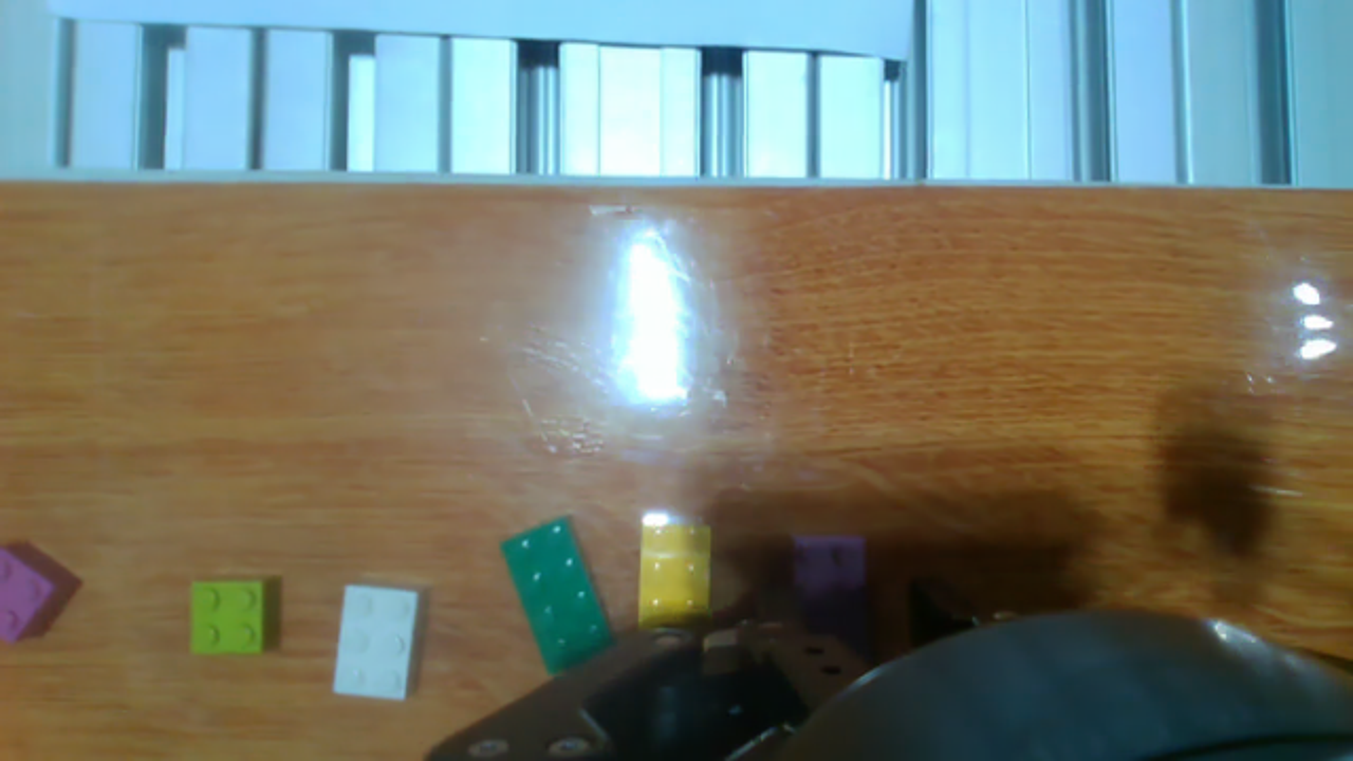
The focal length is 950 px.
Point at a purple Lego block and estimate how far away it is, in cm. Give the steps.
Location: (39, 584)
Endpoints: (40, 550), (40, 635)
Size in the image = 635 - 550 = 85 px
Physical size ≈ 1.9 cm
Distance = focal length × physical size / size in the image = 950 × 1.9 / 85 = 21.2 cm
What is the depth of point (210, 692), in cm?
22.3
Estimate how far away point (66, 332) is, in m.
0.228
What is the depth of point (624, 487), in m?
0.228
